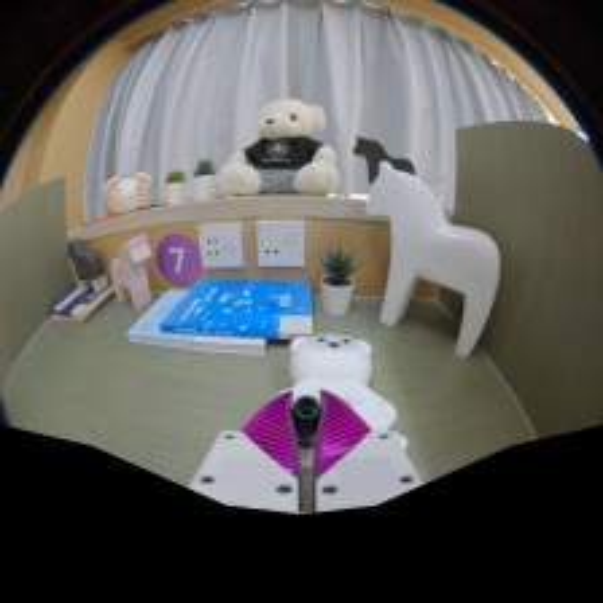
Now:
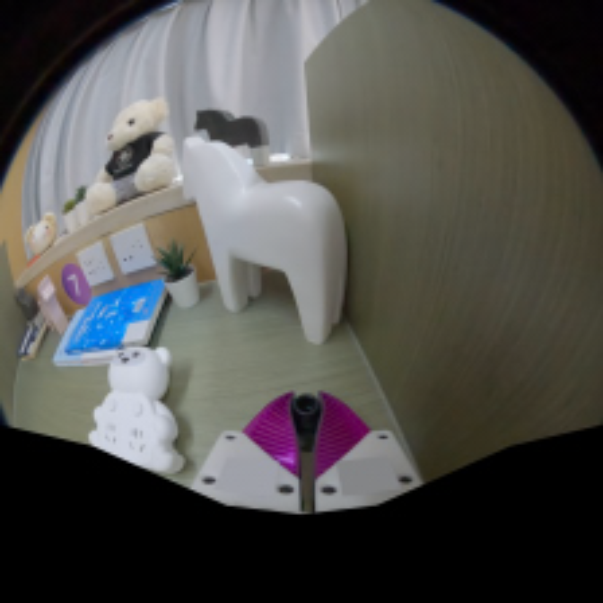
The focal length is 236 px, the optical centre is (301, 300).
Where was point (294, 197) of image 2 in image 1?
[484, 242]
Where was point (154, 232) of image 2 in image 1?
[310, 235]
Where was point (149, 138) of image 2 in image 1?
[308, 141]
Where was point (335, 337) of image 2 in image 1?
[474, 354]
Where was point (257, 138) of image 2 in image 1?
hidden
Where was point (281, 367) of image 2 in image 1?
[445, 371]
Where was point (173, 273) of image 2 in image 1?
[337, 278]
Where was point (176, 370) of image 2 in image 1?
hidden
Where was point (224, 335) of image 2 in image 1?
[388, 343]
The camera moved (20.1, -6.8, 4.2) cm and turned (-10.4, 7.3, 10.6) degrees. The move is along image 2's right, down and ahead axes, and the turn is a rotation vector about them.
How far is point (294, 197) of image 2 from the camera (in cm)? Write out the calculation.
In image 1: (484, 242)
Lens distortion: too large to triangulate
Depth by eye: about 20.1 cm
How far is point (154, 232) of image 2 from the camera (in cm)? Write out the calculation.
In image 1: (310, 235)
Lens distortion: too large to triangulate
Depth by eye: about 34.6 cm
